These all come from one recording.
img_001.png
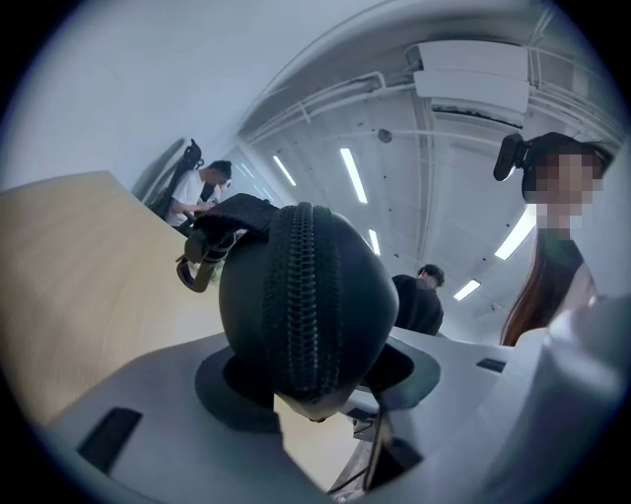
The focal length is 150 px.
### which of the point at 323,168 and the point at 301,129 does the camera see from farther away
The point at 323,168

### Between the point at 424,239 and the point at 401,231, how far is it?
0.7 m

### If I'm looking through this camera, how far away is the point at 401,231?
3.8 m

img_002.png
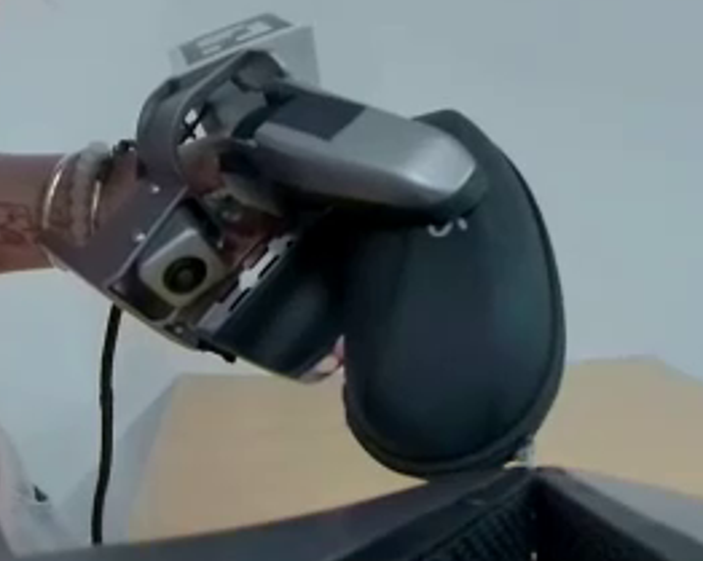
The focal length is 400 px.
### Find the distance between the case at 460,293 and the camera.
0.1 m

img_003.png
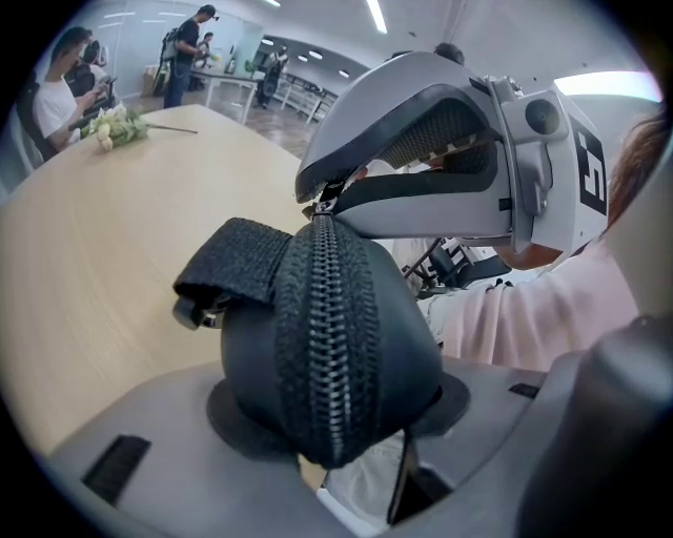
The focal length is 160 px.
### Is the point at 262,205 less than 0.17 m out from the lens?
No

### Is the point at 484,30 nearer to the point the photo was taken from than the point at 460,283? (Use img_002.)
No

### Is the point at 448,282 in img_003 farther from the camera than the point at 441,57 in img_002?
Yes

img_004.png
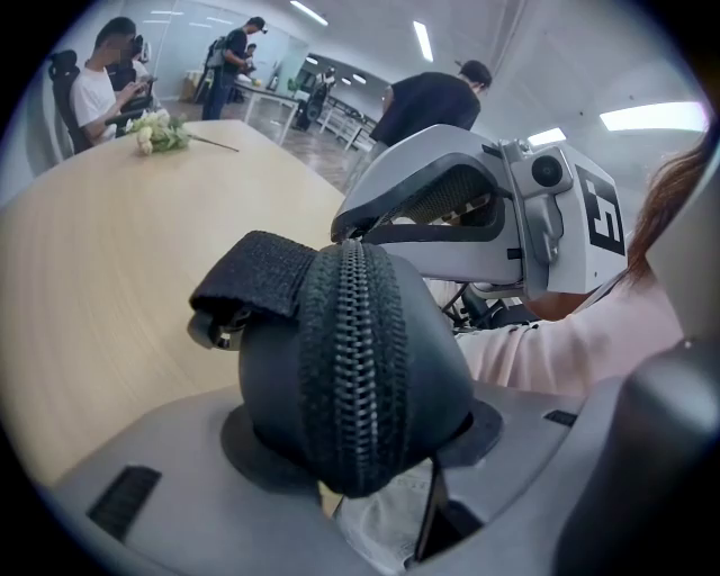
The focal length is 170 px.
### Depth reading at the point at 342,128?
3.2 m

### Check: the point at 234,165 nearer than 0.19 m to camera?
No

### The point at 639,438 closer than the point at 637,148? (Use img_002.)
Yes

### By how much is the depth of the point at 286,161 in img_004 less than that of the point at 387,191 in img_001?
2.7 m

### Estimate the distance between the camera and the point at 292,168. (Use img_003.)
0.4 m

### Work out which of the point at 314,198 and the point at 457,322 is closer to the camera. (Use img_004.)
The point at 314,198

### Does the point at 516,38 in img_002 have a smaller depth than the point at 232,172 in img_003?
No

